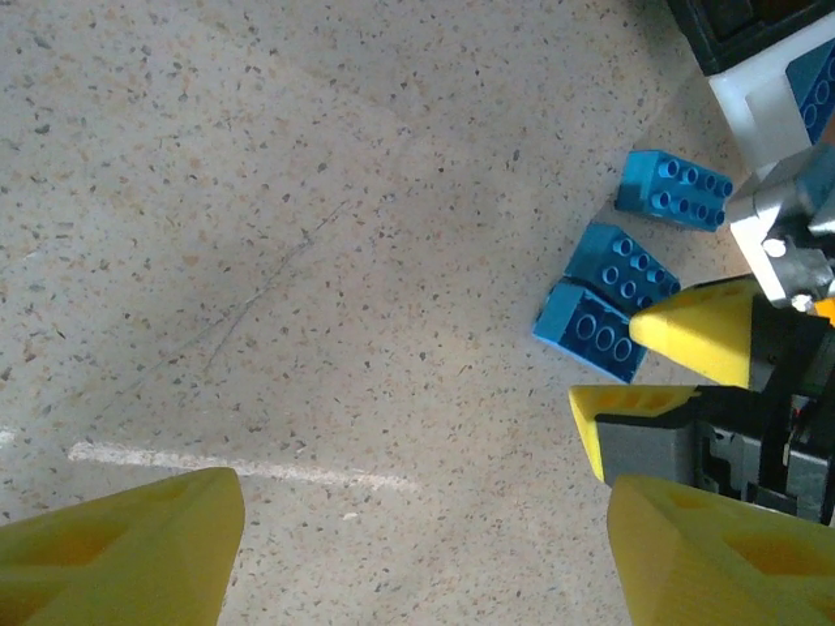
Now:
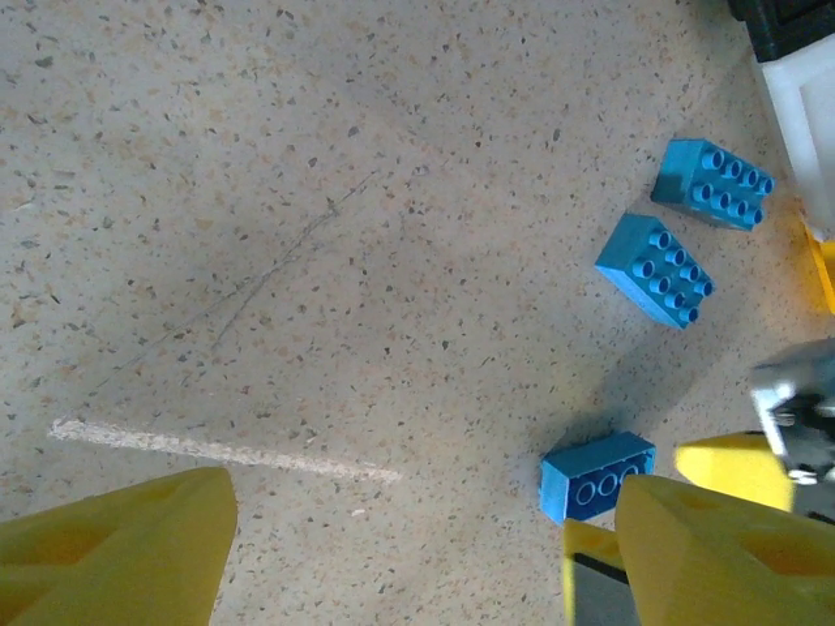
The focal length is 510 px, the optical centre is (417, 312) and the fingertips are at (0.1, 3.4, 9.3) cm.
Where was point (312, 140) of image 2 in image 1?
[284, 178]
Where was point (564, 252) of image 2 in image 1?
[532, 263]
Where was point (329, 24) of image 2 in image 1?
[293, 74]
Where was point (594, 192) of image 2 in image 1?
[557, 205]
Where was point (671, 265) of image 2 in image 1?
[635, 270]
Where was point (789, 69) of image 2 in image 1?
[734, 81]
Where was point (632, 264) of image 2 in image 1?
[597, 271]
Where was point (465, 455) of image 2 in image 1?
[449, 459]
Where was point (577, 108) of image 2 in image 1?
[534, 130]
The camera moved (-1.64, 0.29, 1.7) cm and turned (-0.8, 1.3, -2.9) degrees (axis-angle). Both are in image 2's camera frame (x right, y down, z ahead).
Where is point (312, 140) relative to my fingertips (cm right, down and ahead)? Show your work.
Match in image 1: (284, 178)
Lens distortion: small
Without the rotation = (284, 178) rotated by (0.8, -1.3, 2.9) degrees = (278, 163)
Disparity in x = 278 - 312 = -34 px
Pixels from centre = 278 - 417 = -139 px
Depth = (focal length * move right - pixels from centre * move ahead) / disparity = (510 * (-1.64) - (-139) * 1.7) / (-34) = (-836.4 - (-236.3)) / (-34) = -600.1 / (-34) = 17.7 cm
Right of the camera = (x - centre x) * depth / focal length = (312 - 417) * 17.7 / 510 = -3.6 cm
Down from the camera = (y - centre y) * depth / focal length = (140 - 312) * 17.7 / 510 = -6.0 cm
From the fingertips = (right, down, depth) - fingertips = (-3.6, -6.0, 17.7) - (0.1, 3.4, 9.3) = (-3.7, -9.4, 8.4) cm
If I closed now, would that point be between the fingertips? no
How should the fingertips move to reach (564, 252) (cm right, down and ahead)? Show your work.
Match in image 1: (532, 263)
Lens distortion: small
Without the rotation = (532, 263) rotated by (0.8, -1.3, 2.9) degrees = (523, 262)
Disparity in x = 523 - 564 = -41 px
Pixels from centre = 523 - 417 = 106 px
Depth = (focal length * move right - pixels from centre * move ahead) / disparity = (510 * (-1.64) - 106 * 1.7) / (-41) = (-836.4 - 180.2) / (-41) = -1016.6 / (-41) = 24.8 cm
Right of the camera = (x - centre x) * depth / focal length = (564 - 417) * 24.8 / 510 = 7.1 cm
Down from the camera = (y - centre y) * depth / focal length = (252 - 312) * 24.8 / 510 = -2.9 cm
From the fingertips = (right, down, depth) - fingertips = (7.1, -2.9, 24.8) - (0.1, 3.4, 9.3) = (7.0, -6.3, 15.5) cm
If I closed now, would that point be between the fingertips? no
